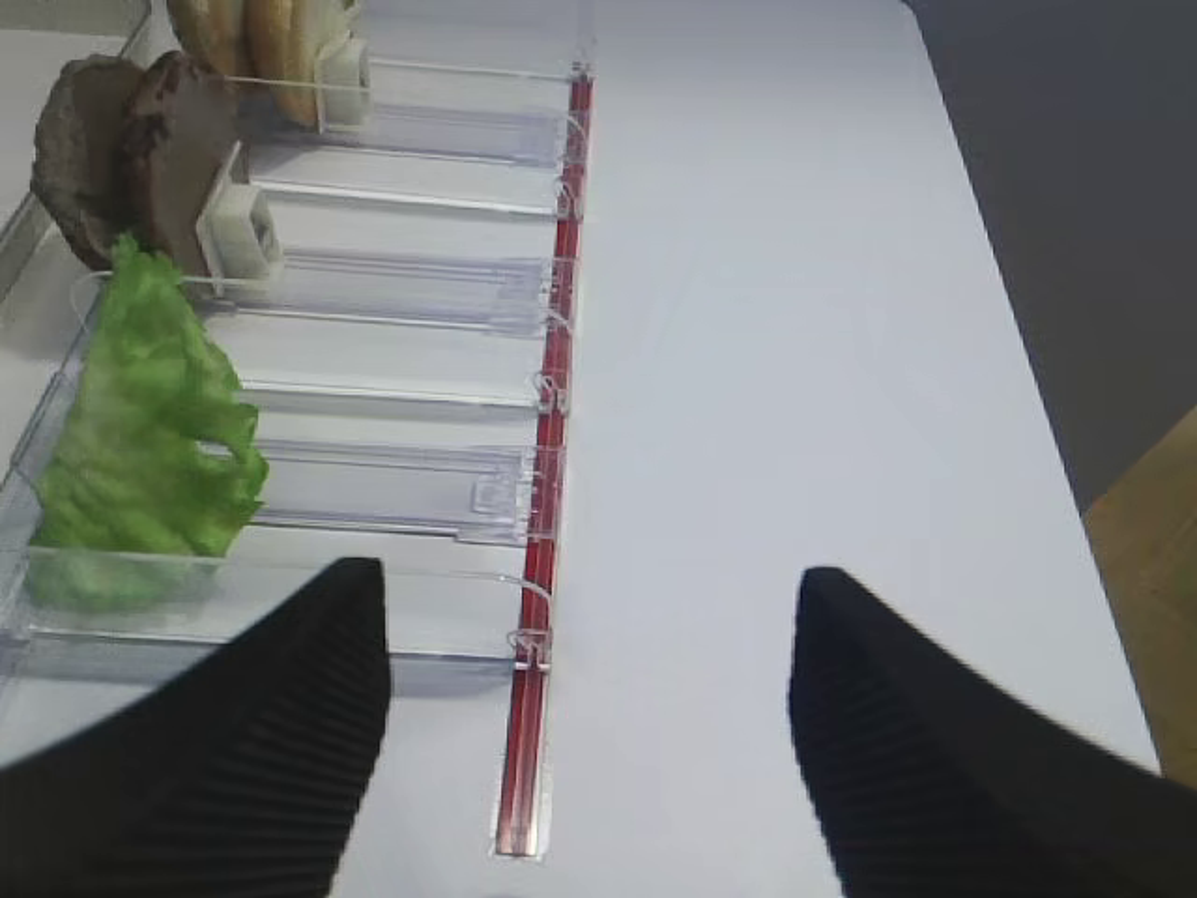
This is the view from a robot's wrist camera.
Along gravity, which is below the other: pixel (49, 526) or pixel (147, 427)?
pixel (49, 526)
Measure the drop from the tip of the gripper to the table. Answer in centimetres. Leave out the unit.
17.5
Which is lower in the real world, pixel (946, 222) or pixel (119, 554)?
pixel (946, 222)
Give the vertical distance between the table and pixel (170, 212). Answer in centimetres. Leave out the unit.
5.7
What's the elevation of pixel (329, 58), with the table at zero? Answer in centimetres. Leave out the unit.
4.8
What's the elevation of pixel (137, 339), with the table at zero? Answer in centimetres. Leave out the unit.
8.1
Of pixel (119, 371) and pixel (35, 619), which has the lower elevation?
pixel (35, 619)
